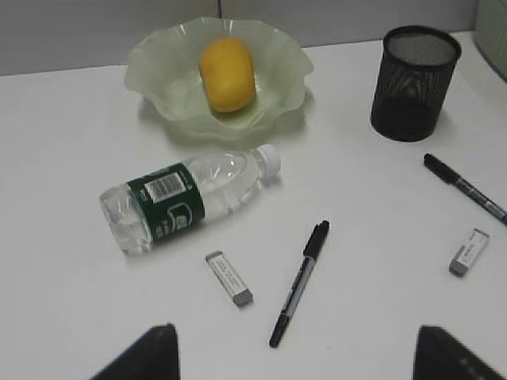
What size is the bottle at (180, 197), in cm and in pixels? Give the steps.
Physical span: about 17.3 cm
Opposite edges: (111, 227), (278, 157)
Span in the image = sqrt((278 - 111)^2 + (227 - 157)^2) = 181 px
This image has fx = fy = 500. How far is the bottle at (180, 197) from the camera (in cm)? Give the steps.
Depth = focal length * physical span / span in the image = 500 * 17.3 / 181 = 47.8 cm
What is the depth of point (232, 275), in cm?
44.0
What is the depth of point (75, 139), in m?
0.567
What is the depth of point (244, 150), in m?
0.560
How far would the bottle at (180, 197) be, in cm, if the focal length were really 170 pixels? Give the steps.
Depth = focal length * physical span / span in the image = 170 * 17.3 / 181 = 16.2 cm
